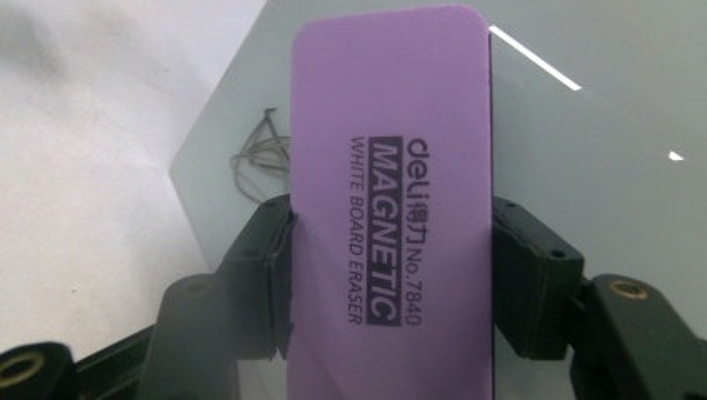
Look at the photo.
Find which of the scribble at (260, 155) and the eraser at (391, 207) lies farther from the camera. scribble
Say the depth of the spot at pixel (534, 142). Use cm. 11.1
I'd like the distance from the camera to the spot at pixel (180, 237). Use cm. 19.3
